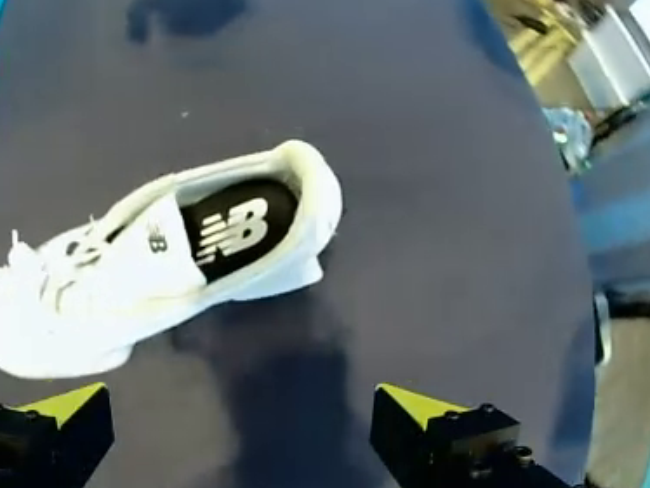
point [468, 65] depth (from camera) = 35.8 cm
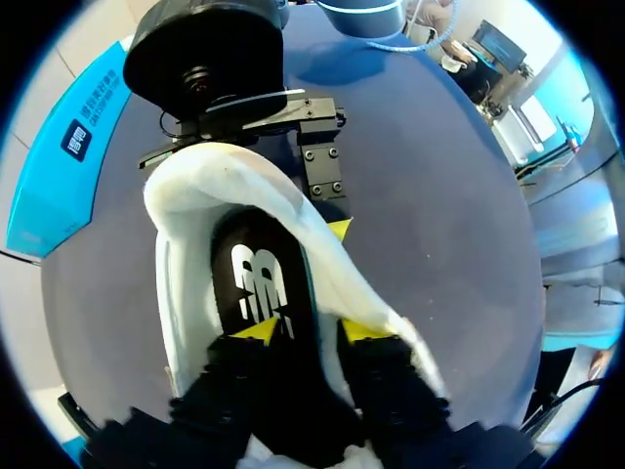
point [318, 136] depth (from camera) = 10.3 cm
